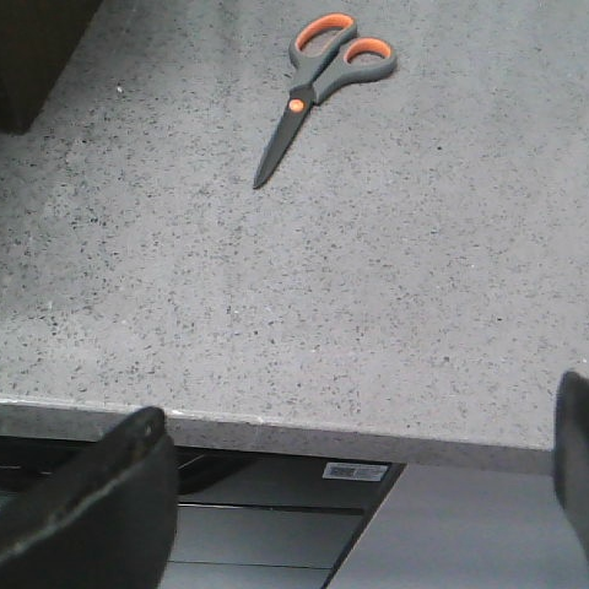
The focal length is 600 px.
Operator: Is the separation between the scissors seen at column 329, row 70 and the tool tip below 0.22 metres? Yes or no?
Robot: no
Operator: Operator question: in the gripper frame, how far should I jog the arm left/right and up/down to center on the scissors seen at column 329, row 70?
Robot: 0.026 metres to the left and 0.059 metres up
